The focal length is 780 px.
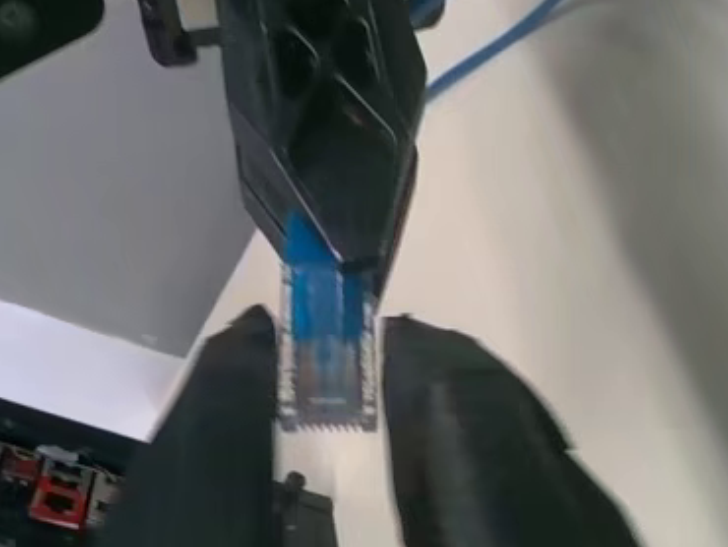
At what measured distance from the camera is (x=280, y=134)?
0.320 ft

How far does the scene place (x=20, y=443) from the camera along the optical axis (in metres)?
0.31

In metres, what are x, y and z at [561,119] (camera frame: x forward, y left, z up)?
(0.262, -0.063, 0.050)

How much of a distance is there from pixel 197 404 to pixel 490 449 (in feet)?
0.10

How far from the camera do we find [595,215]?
0.23 m

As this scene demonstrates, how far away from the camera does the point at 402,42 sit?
0.347ft

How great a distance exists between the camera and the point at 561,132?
259 millimetres

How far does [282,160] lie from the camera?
3.78 inches

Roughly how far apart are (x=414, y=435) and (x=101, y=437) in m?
0.28

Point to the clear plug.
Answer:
(327,370)

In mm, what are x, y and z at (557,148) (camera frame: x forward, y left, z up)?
(259, -62, 40)

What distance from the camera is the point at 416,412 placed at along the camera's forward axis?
0.08 m

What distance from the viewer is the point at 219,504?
0.06 metres
